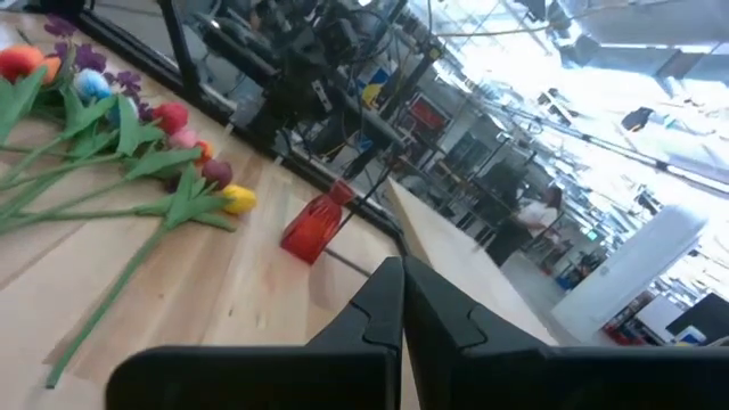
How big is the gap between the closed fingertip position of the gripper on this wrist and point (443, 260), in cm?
26.0

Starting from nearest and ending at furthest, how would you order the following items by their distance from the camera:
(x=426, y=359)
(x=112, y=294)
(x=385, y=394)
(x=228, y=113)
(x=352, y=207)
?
(x=385, y=394)
(x=426, y=359)
(x=112, y=294)
(x=228, y=113)
(x=352, y=207)

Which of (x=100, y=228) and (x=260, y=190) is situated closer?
(x=100, y=228)

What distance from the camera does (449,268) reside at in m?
0.347

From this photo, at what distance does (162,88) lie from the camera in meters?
0.634

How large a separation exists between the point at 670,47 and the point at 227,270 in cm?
431.0

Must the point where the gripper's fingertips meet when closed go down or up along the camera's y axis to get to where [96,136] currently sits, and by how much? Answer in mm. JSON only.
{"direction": "up", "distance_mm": 91}

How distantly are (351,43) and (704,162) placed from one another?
4.712 m

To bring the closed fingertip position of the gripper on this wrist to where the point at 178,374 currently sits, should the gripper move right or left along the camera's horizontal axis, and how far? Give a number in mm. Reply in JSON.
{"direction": "left", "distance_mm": 29}

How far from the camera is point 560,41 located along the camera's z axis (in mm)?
3905

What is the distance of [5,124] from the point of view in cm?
29.6

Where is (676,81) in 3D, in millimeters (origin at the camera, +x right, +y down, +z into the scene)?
(2739, -1100, 3218)

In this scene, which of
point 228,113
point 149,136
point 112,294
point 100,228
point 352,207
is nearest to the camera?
point 112,294

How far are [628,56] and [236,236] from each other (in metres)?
4.454

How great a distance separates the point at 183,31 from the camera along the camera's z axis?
0.627 metres

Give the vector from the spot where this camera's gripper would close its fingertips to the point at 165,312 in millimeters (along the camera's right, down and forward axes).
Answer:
(-166, 64, 175)

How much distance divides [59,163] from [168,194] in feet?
0.324

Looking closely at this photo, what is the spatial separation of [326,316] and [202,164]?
0.259 m

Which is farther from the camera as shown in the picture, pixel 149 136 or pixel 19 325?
pixel 149 136

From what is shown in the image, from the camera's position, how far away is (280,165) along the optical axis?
2.377 ft

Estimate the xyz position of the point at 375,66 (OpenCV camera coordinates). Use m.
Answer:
(0.040, -0.570, 1.504)

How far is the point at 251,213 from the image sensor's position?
1.633ft

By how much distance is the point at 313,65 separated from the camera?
530mm

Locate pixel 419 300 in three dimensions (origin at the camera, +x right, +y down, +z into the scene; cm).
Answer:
(1.2, 2.0, 8.0)

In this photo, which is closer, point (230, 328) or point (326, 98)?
point (230, 328)

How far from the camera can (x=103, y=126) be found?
0.394m

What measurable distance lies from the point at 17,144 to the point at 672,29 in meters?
4.255
